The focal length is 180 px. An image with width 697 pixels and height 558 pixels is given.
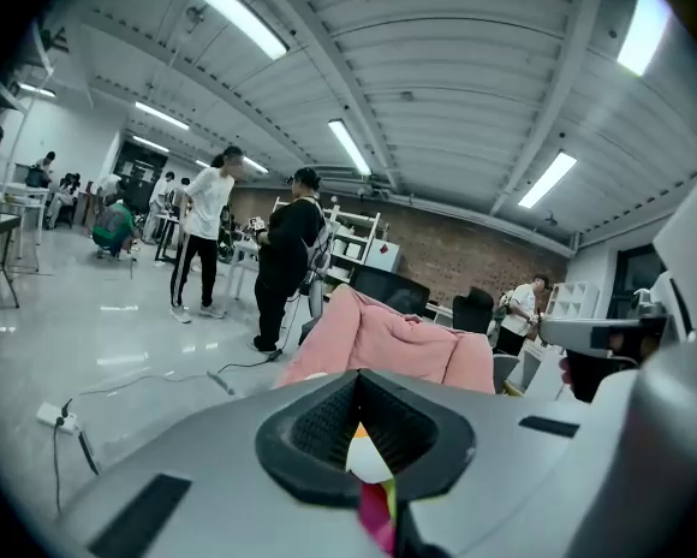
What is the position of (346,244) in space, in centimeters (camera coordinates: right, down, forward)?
(-3.8, -69.1, 361.0)

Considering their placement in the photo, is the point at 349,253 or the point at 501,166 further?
the point at 349,253

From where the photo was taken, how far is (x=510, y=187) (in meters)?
1.744

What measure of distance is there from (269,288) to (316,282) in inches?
13.69

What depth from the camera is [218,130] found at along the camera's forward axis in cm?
285.7

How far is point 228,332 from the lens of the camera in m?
1.459

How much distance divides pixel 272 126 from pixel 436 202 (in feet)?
10.835

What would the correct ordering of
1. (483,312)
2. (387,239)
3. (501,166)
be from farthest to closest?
1. (387,239)
2. (501,166)
3. (483,312)

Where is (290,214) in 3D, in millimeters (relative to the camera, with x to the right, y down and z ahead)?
(-365, -400, 1070)

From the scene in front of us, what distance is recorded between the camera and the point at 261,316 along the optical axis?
1339 mm

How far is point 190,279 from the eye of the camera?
7.022 ft

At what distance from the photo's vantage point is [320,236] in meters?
1.225

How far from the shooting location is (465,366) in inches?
20.22

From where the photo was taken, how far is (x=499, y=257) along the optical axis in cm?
270.6

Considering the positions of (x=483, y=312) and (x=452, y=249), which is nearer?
(x=483, y=312)

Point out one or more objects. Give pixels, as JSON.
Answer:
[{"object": "white pillow", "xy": [363, 455]}]

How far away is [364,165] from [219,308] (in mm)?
2793

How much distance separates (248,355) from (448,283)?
10.745ft
